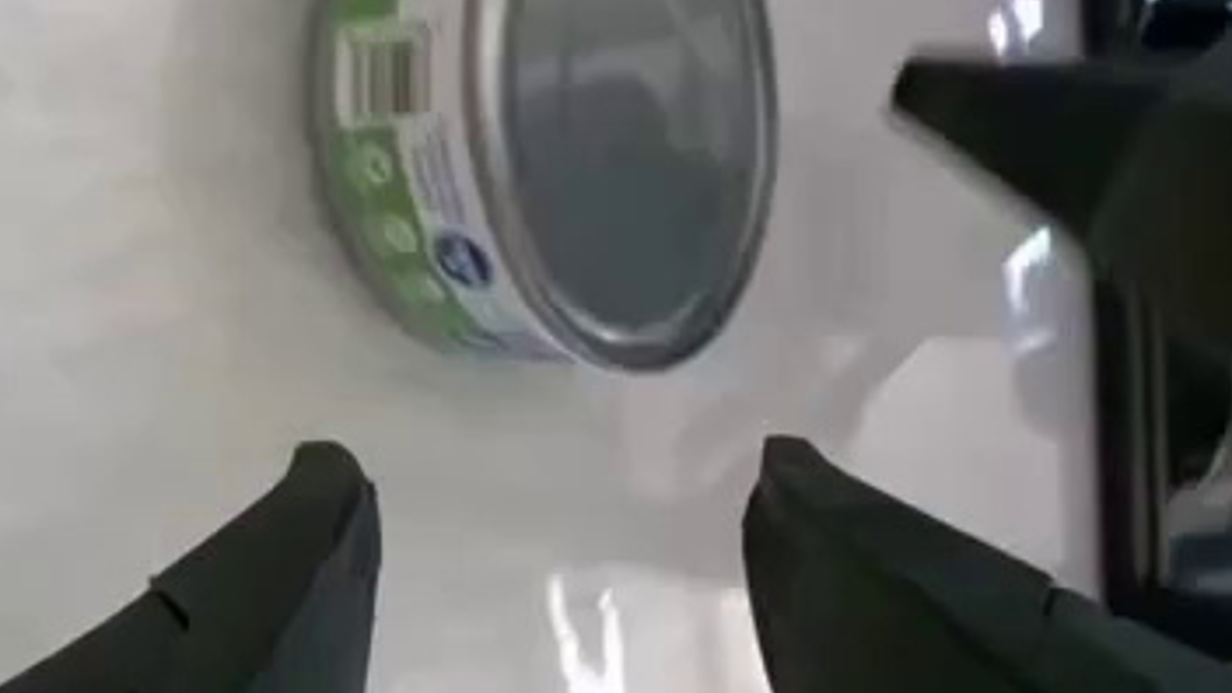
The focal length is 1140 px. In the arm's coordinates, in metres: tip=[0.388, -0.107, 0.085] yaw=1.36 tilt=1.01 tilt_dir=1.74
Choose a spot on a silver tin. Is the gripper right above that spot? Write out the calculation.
Silver tin: pixel (547, 61)
Where the gripper would land: (106, 446)
Gap right in the picture ≈ 0.043 m
Gap up in the picture ≈ 0.051 m
Picture right, in the arm's axes = (cos(yaw), sin(yaw)) = (cos(1.36), sin(1.36)) = (0.209, 0.978)
Picture up, in the arm's axes = (-sin(yaw), cos(yaw)) = (-0.978, 0.209)
Move = gap right * picture right + gap up * picture up = 0.043 * (0.209, 0.978) + 0.051 * (-0.978, 0.209) = (-0.041, 0.053) m
Target = tip + move = (0.388, -0.107) + (-0.041, 0.053) = (0.347, -0.054) m
Distance to move = sqrt((-0.041)^2 + 0.053^2) = 0.067 m
Lined up (within 0.02 m)? 0.067 >= 0.02, so no
